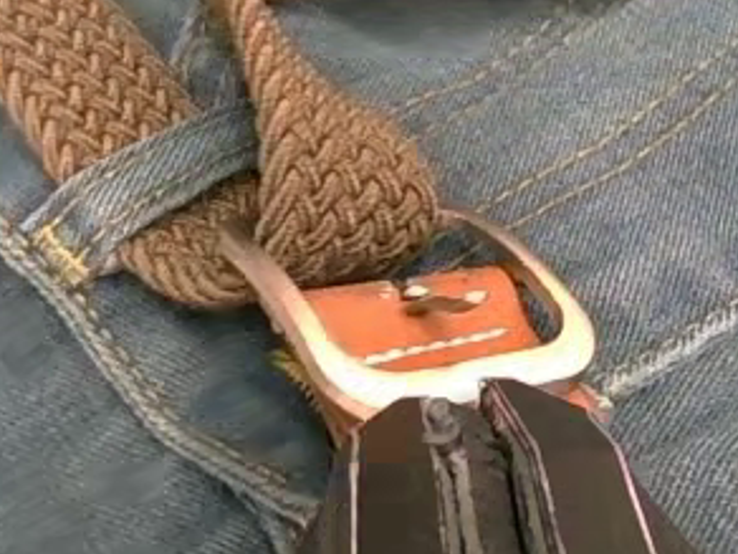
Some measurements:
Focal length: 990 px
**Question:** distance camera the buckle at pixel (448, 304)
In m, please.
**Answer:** 0.108 metres.

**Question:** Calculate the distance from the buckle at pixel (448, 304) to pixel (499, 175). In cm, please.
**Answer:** 3.7 centimetres.

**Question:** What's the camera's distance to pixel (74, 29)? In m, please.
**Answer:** 0.136 metres.

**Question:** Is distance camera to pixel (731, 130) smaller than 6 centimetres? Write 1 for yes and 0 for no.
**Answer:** 0

